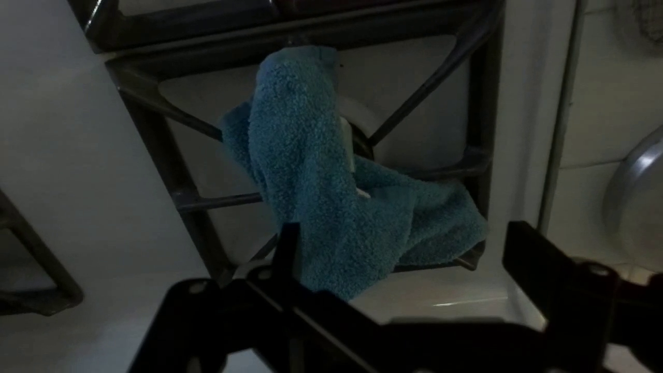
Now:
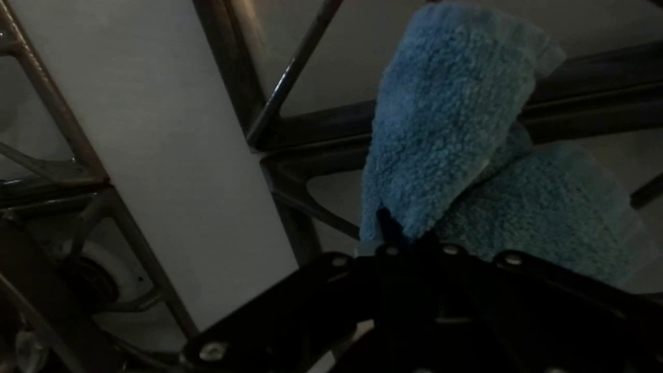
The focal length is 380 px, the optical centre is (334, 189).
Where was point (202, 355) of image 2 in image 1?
on the gripper
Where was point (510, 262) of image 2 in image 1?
on the gripper
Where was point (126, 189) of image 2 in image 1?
out of view
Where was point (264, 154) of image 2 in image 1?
[109, 56]
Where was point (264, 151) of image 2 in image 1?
[109, 51]
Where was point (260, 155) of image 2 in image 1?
[105, 56]
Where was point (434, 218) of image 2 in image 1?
moved
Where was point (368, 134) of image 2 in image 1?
[215, 35]
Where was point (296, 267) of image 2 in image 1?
[159, 180]
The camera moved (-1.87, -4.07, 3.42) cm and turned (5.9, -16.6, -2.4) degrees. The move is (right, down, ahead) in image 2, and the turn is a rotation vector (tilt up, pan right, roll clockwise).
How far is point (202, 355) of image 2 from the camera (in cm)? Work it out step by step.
Match in image 1: it moves with the camera, so can't triangulate
Depth ≈ 8.3 cm
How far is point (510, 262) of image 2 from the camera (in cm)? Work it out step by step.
Match in image 1: it moves with the camera, so can't triangulate
Depth ≈ 11.9 cm
